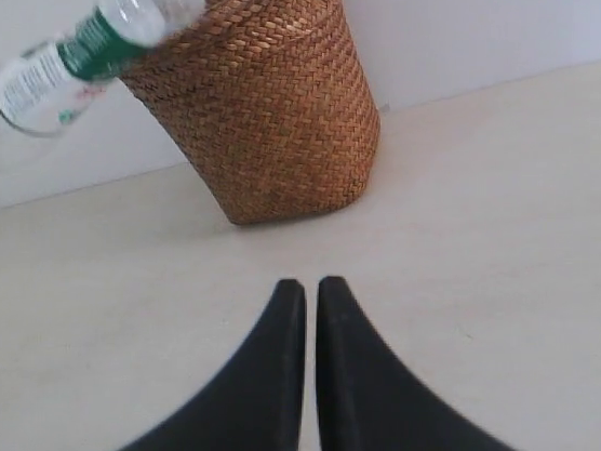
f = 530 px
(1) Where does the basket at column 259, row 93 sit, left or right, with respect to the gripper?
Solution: Left
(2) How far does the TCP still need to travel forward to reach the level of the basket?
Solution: 35.0 centimeters
